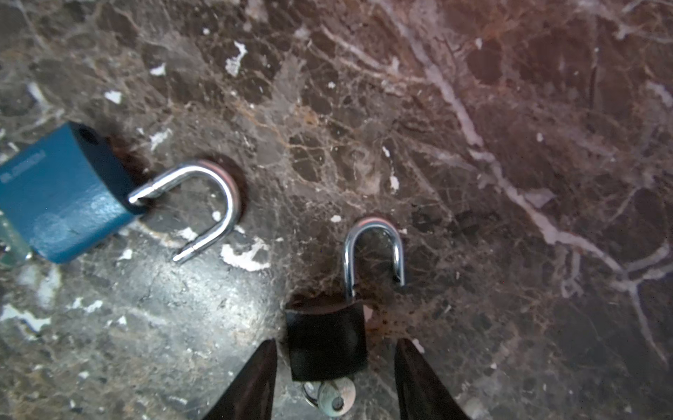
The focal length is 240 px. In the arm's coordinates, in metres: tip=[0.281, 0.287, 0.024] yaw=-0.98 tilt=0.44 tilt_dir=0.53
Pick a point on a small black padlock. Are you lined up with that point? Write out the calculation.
Small black padlock: at (326, 321)
Where the gripper would land: (331, 352)
Gap right in the picture ≈ -0.002 m
Gap up in the picture ≈ 0.013 m
Picture right, in the arm's axes = (cos(yaw), sin(yaw)) = (cos(-0.98), sin(-0.98)) = (0.557, -0.830)
Picture up, in the arm's axes = (-sin(yaw), cos(yaw)) = (0.830, 0.557)
Move = gap right · picture right + gap up · picture up = -0.002 · (0.557, -0.830) + 0.013 · (0.830, 0.557) = (0.010, 0.009) m
Goal = tip + move = (0.281, 0.287) + (0.010, 0.009) = (0.291, 0.296) m
Distance to move = √(0.010² + 0.009²) = 0.013 m
Lined up (within 0.02 m)? 0.013 < 0.02, so yes
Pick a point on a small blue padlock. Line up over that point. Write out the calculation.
Small blue padlock: at (71, 197)
Where the gripper would land: (331, 352)
Gap right in the picture ≈ -0.091 m
Gap up in the picture ≈ 0.058 m
Picture right, in the arm's axes = (cos(yaw), sin(yaw)) = (cos(-0.98), sin(-0.98)) = (0.557, -0.830)
Picture up, in the arm's axes = (-sin(yaw), cos(yaw)) = (0.830, 0.557)
Move = gap right · picture right + gap up · picture up = -0.091 · (0.557, -0.830) + 0.058 · (0.830, 0.557) = (-0.003, 0.108) m
Goal = tip + move = (0.281, 0.287) + (-0.003, 0.108) = (0.278, 0.395) m
Distance to move = √((-0.003)² + 0.108²) = 0.108 m
Lined up before moving (within 0.02 m)? 0.108 ≥ 0.02, so no
